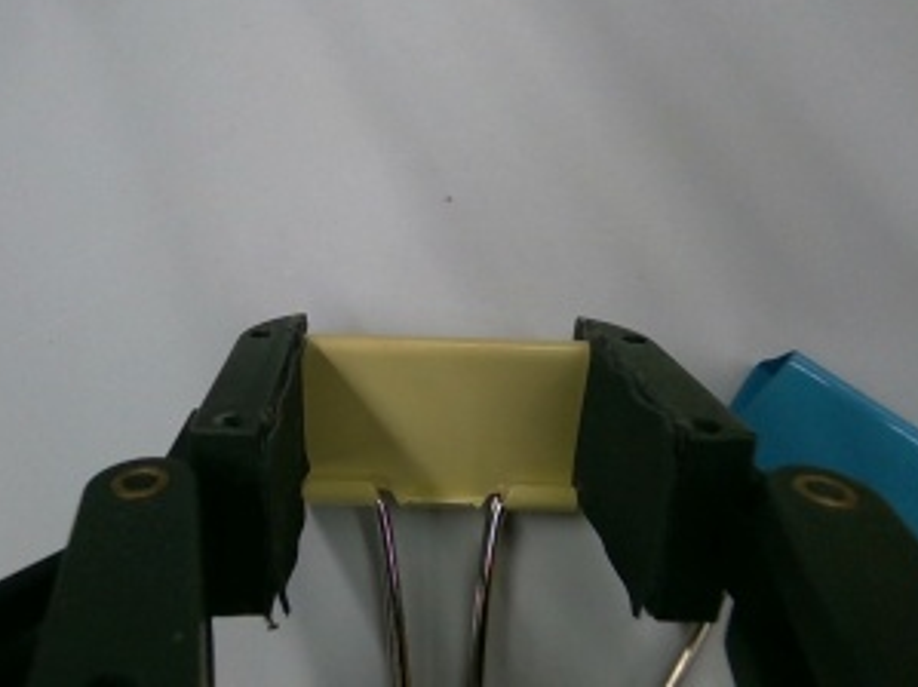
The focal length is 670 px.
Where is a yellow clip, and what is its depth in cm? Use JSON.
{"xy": [437, 418], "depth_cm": 8.9}
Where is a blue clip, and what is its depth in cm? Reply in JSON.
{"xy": [879, 461], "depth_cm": 9.0}
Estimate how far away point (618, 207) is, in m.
0.13
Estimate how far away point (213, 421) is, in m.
0.07
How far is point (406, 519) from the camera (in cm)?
9.5
